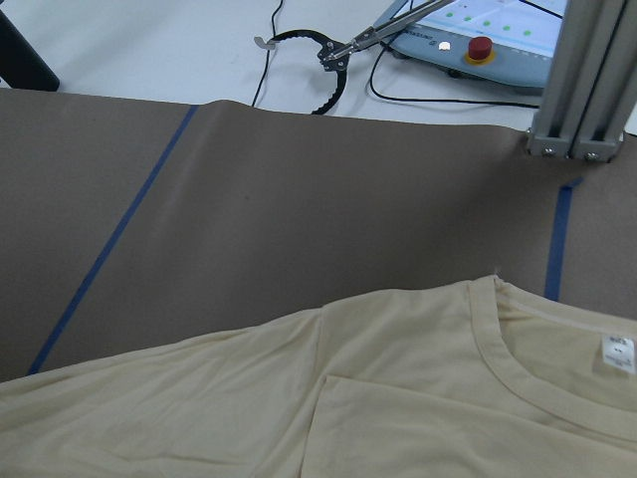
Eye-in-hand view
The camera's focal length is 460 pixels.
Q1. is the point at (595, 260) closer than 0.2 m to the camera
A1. no

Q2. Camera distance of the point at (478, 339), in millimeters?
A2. 331 mm

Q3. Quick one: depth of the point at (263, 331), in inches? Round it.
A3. 15 in

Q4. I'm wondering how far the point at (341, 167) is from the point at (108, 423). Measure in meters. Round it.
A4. 0.30 m

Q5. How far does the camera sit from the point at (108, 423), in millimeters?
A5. 359 mm

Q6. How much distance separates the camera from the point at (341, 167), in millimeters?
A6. 444 mm

